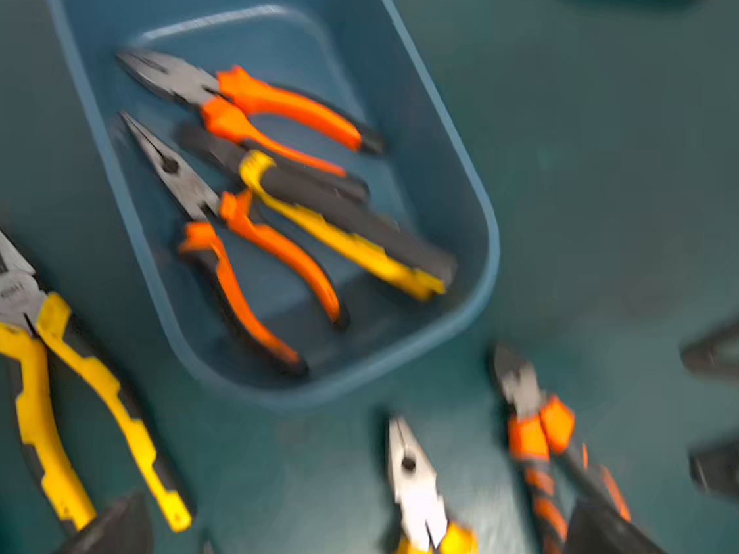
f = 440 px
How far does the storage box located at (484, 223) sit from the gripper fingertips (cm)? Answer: 16.3 cm
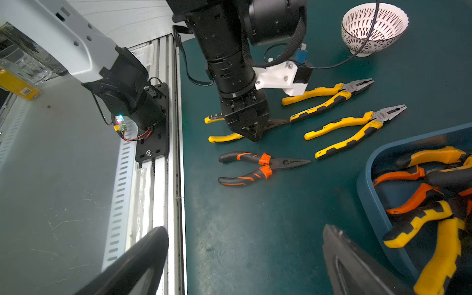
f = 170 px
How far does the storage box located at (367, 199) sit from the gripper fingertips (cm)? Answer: 21.4 cm
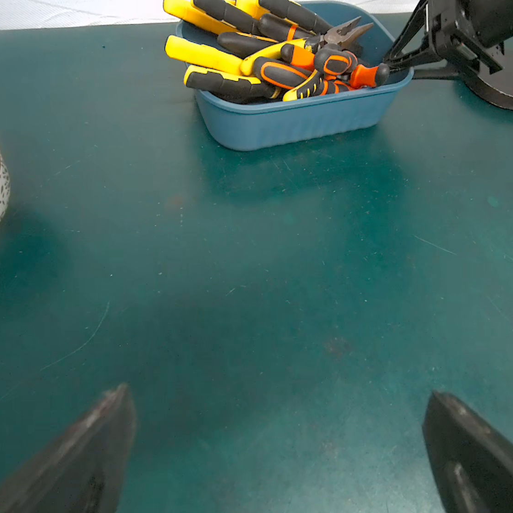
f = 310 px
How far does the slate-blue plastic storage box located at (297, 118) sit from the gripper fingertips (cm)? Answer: 26.9 cm
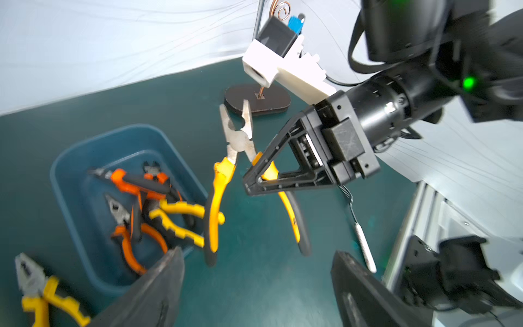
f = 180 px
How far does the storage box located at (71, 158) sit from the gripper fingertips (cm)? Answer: 36.5 cm
